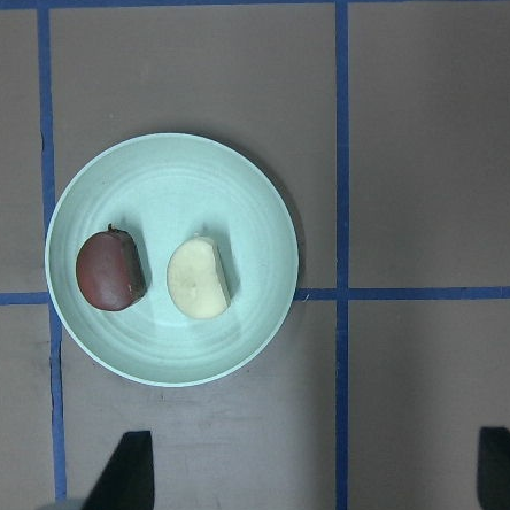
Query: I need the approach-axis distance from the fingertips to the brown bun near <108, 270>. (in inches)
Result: 9.7 inches
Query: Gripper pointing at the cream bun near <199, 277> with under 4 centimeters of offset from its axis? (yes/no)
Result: no
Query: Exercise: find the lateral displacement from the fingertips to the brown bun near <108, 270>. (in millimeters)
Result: left 136 millimeters
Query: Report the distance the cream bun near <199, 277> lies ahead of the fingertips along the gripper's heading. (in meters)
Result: 0.245 meters
